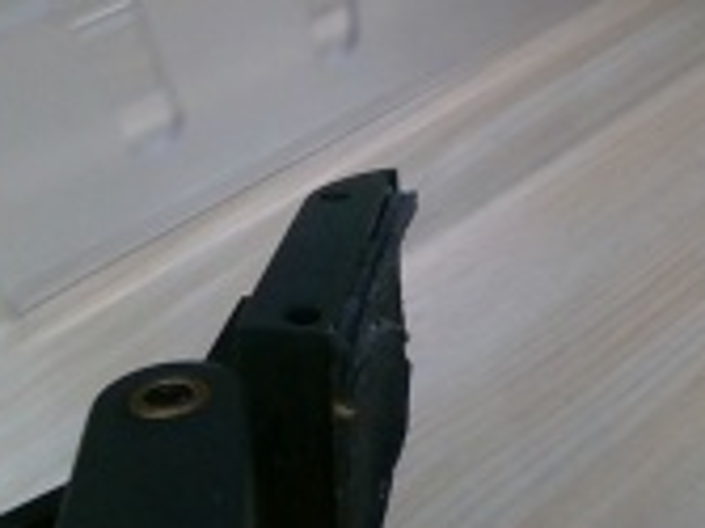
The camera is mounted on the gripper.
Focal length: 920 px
The camera depth at the surface at column 597, row 513 is 0.165 metres.
From where the picture was taken, the surface at column 200, row 335 is about 0.186 metres away.
Comparing the surface at column 588, row 196 with the surface at column 149, row 57, the nearer to the camera is the surface at column 149, row 57.
From where the picture was taken, the surface at column 221, row 500 is about 0.064 metres away.
Taking depth into account, the surface at column 149, row 57 and the surface at column 597, row 513 are 0.111 metres apart.
